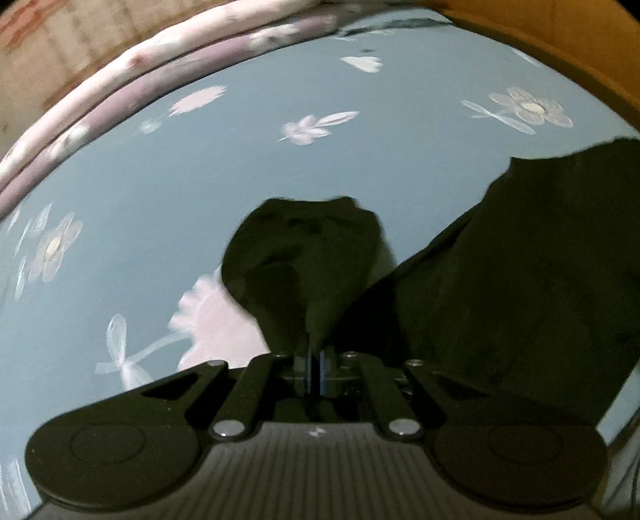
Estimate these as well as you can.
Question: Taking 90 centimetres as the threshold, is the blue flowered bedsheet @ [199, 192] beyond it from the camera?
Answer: No.

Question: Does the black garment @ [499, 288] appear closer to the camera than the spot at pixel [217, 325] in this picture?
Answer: Yes.

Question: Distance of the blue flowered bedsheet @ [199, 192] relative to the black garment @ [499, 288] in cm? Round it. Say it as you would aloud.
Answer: Thirty-eight centimetres.

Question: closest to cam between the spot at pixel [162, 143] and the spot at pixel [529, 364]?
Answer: The spot at pixel [529, 364].

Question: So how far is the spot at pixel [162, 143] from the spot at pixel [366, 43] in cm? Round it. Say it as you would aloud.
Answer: Fifty-nine centimetres.

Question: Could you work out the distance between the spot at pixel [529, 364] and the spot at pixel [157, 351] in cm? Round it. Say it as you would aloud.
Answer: Thirty-four centimetres.

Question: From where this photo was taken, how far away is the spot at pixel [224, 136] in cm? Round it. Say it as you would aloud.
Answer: Forty-six centimetres.

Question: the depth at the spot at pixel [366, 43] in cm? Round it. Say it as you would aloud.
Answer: Sixty-three centimetres.

